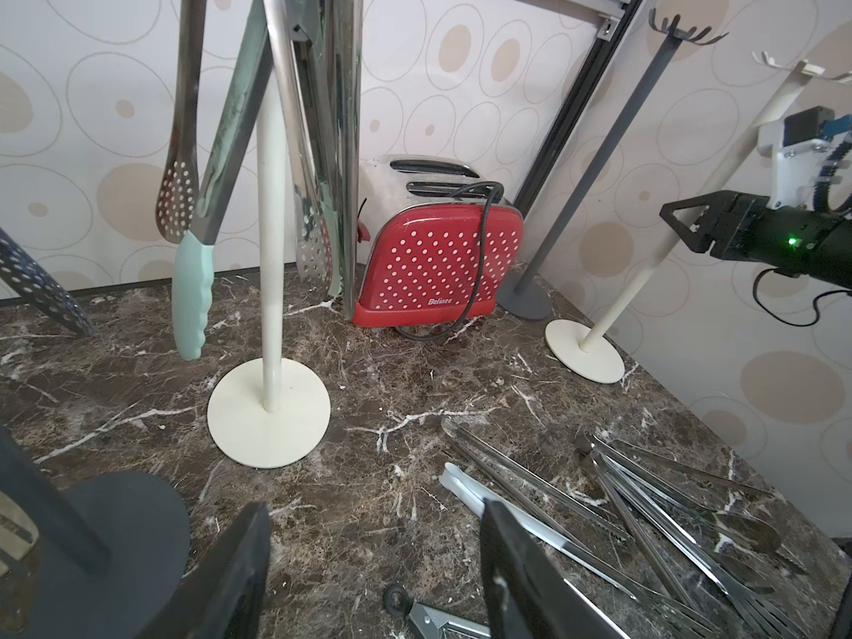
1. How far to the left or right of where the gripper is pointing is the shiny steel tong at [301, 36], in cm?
3.5 centimeters left
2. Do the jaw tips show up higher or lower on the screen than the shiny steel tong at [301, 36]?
lower
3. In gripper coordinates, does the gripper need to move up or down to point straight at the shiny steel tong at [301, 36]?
up
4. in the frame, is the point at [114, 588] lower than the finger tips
yes
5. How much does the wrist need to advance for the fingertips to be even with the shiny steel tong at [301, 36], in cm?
14.8 centimeters
